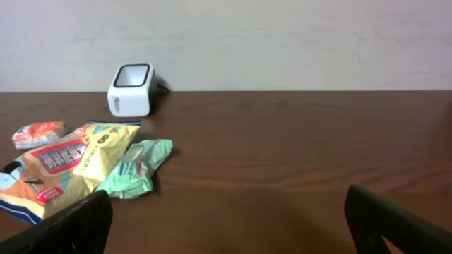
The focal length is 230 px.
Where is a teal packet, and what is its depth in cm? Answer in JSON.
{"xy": [128, 183], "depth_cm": 29.1}
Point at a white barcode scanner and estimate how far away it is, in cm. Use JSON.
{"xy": [132, 91], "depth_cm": 48.0}
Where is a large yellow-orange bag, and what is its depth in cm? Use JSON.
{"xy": [57, 173], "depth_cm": 30.8}
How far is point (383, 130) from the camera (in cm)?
44.0
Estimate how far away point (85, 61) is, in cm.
60.1
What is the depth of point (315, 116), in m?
0.492
